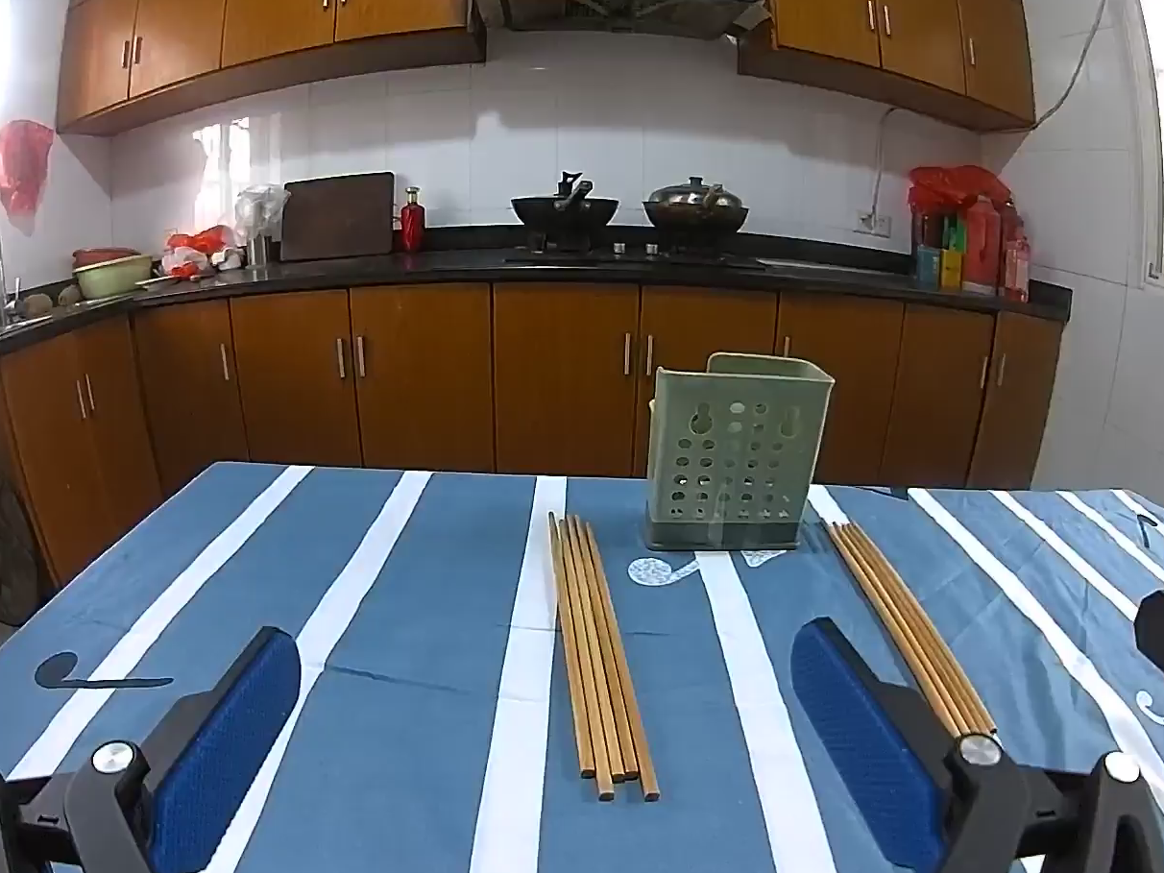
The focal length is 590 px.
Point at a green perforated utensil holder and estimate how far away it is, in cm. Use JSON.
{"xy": [732, 430], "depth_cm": 41.5}
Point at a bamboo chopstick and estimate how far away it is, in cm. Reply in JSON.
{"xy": [561, 591], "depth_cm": 39.7}
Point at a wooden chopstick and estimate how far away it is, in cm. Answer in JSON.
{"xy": [620, 660], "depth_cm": 33.2}
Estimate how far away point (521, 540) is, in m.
0.469
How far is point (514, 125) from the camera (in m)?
1.804
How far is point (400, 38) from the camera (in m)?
1.404
